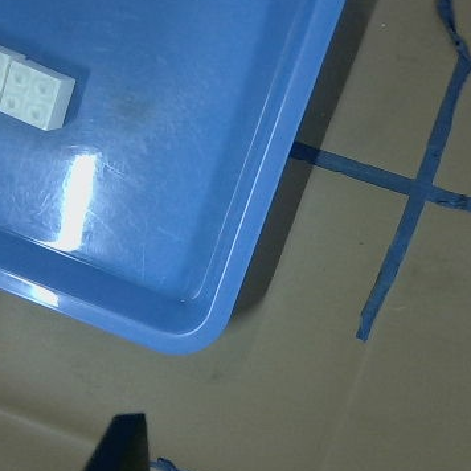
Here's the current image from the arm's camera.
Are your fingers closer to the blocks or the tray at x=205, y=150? the tray
